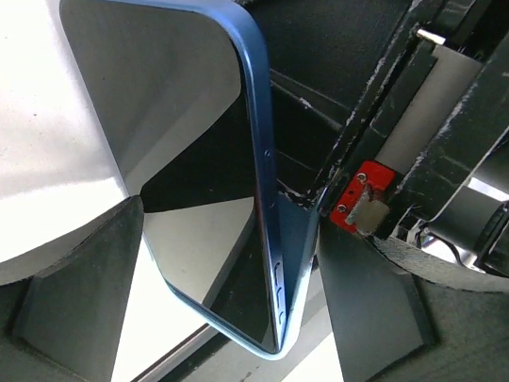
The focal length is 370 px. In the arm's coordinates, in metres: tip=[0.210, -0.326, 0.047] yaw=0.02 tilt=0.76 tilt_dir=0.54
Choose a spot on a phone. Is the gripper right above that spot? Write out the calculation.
Phone: pixel (173, 65)
Spot straight below the gripper: (227, 204)
Offset right in the picture ~ -0.026 m
Offset up in the picture ~ 0.064 m
Picture right, in the arm's axes = (cos(yaw), sin(yaw)) = (cos(0.02), sin(0.02)) = (1.000, 0.020)
Picture up, in the arm's axes = (-sin(yaw), cos(yaw)) = (-0.020, 1.000)
Move = offset right * picture right + offset up * picture up = -0.026 * (1.000, 0.020) + 0.064 * (-0.020, 1.000) = (-0.027, 0.063) m
Goal = tip + move = (0.210, -0.326) + (-0.027, 0.063) = (0.183, -0.263) m
Distance to move = sqrt((-0.027)**2 + 0.063**2) = 0.069 m
Lined up (within 0.02 m)? 0.069 >= 0.02, so no
